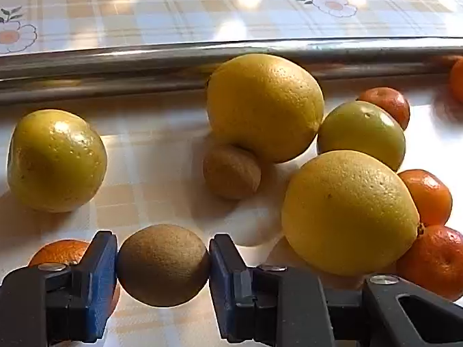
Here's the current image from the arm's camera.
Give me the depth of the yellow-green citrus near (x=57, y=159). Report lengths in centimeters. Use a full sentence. Looking through the camera, the yellow-green citrus near (x=57, y=159) is about 21.3 cm away.
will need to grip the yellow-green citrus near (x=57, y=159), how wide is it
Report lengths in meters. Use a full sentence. A grasp on the yellow-green citrus near (x=57, y=159) requires a jaw opening of about 0.044 m.
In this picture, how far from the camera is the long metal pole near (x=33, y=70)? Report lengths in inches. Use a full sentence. The depth of the long metal pole near (x=33, y=70) is 10.8 in.
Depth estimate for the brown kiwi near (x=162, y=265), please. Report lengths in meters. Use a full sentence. The brown kiwi near (x=162, y=265) sits 0.136 m from the camera.
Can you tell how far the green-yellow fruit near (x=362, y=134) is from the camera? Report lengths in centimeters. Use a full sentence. Along the camera's viewing axis, the green-yellow fruit near (x=362, y=134) is 24.1 cm out.
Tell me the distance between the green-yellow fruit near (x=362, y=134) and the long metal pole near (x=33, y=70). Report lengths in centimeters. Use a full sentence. The vector from the green-yellow fruit near (x=362, y=134) to the long metal pole near (x=33, y=70) has a length of 17.7 cm.
